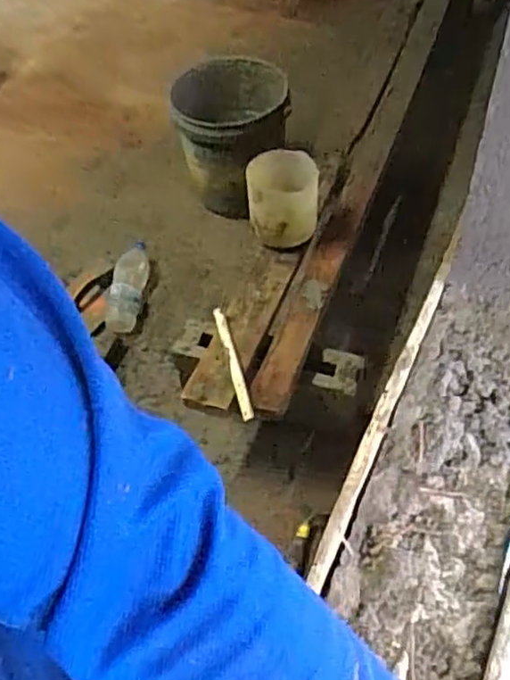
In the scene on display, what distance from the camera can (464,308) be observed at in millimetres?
588

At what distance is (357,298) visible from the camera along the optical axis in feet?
5.453

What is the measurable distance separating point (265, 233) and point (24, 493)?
128.6 centimetres

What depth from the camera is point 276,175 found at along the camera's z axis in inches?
55.46

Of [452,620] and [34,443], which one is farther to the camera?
[452,620]

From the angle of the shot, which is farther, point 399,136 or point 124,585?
point 399,136

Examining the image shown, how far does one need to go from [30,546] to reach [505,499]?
36.6 cm

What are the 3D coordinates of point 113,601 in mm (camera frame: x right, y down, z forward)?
(-54, 100, 254)

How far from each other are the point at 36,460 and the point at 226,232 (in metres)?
1.699

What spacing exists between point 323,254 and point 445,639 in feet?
3.528

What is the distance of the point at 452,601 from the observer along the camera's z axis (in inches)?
17.53

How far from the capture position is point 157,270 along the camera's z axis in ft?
6.018

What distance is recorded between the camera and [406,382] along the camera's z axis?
0.540 metres

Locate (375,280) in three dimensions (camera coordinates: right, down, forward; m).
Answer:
(0.302, -0.144, 1.664)

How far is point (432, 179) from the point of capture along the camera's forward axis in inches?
69.85

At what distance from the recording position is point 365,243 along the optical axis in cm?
178.7

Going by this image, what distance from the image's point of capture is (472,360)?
546 millimetres

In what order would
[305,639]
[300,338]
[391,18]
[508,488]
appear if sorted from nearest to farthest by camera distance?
[305,639] < [508,488] < [300,338] < [391,18]

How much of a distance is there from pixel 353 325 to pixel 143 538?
56.39 inches

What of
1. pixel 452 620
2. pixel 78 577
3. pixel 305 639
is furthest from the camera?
pixel 452 620

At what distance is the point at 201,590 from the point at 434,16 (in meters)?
2.362

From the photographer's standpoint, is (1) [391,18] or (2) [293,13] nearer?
(1) [391,18]

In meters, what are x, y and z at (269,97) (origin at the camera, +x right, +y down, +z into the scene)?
(0.039, -0.606, 1.716)
